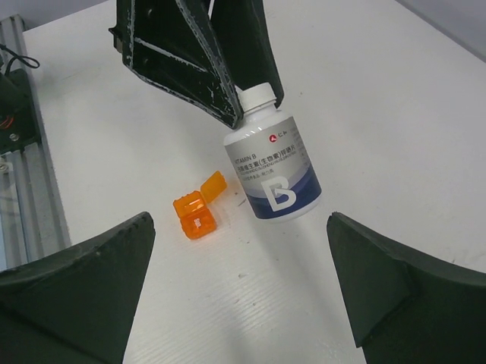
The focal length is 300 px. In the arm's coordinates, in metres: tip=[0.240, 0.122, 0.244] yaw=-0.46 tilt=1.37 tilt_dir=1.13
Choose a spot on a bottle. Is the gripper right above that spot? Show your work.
Bottle: pixel (267, 153)
Going straight down, the gripper lands at: (260, 289)
Error right in the image ~ 0.015 m
Error up in the image ~ 0.046 m
Image right, in the arm's axes = (cos(yaw), sin(yaw)) = (cos(-0.46), sin(-0.46)) = (0.896, -0.444)
Image up, in the arm's axes = (-sin(yaw), cos(yaw)) = (0.444, 0.896)
Move = error right * image right + error up * image up = 0.015 * (0.896, -0.444) + 0.046 * (0.444, 0.896) = (0.034, 0.035) m
Target = tip + move = (0.240, 0.122) + (0.034, 0.035) = (0.274, 0.157) m
Length of the move = sqrt(0.034**2 + 0.035**2) = 0.049 m
Lined up (within 0.02 m)? 0.049 >= 0.02, so no
